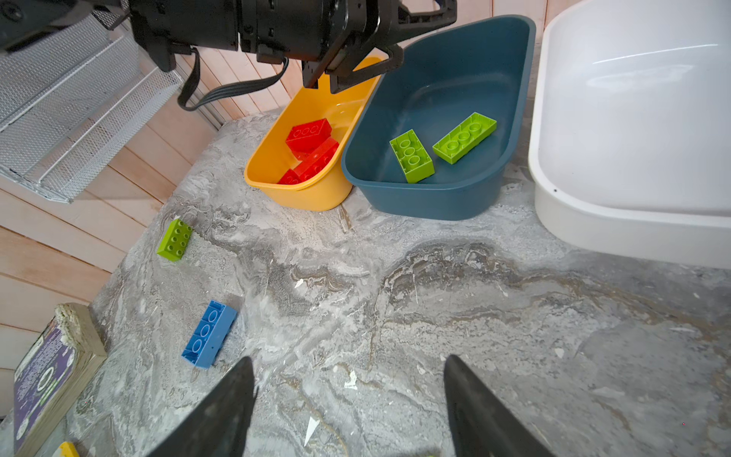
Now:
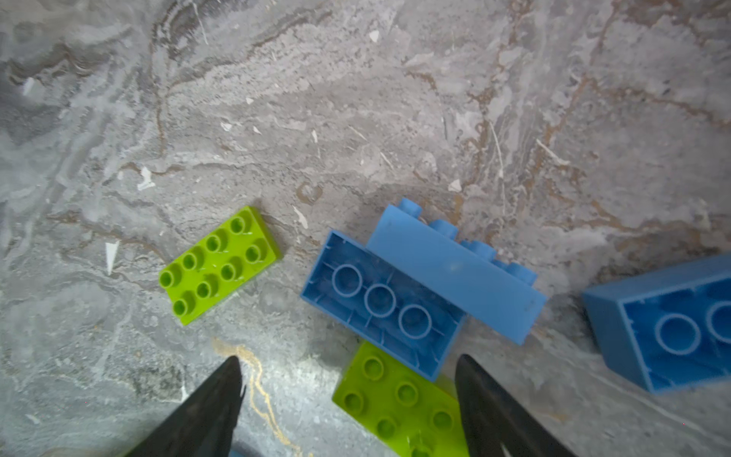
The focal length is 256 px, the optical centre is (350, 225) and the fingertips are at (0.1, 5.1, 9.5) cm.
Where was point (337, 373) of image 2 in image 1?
out of view
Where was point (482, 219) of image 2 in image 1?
out of view
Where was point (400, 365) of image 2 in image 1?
out of view
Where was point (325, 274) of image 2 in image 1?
out of view
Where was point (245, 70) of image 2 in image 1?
[443, 333]
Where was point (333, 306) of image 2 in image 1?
out of view
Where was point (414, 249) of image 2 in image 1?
out of view
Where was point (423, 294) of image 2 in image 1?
out of view
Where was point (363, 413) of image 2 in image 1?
out of view
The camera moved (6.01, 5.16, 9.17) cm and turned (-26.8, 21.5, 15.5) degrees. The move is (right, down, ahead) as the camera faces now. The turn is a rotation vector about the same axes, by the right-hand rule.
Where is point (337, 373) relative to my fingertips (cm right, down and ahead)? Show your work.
In image 1: out of view, so can't triangulate
Depth by eye ≈ 13.5 cm
Right of the camera ≈ -0.7 cm
Down from the camera ≈ 7.3 cm
From the fingertips = (right, down, depth) - fingertips = (-0.7, 7.3, 13.5) - (0.1, 5.1, 9.5) = (-0.8, 2.2, 4.0) cm
Is that point where the fingertips would close? no
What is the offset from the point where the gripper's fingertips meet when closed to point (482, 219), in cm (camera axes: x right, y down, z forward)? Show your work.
In image 1: out of view, so can't triangulate
Depth by eye ≈ 12.8 cm
Right of the camera = (x - centre x) × depth / focal length = (482 - 350) × 12.8 / 256 = 6.6 cm
Down from the camera = (y - centre y) × depth / focal length = (219 - 225) × 12.8 / 256 = -0.3 cm
From the fingertips = (right, down, depth) - fingertips = (6.6, -0.3, 12.8) - (0.1, 5.1, 9.5) = (6.5, -5.4, 3.3) cm
Is that point where the fingertips would close? no
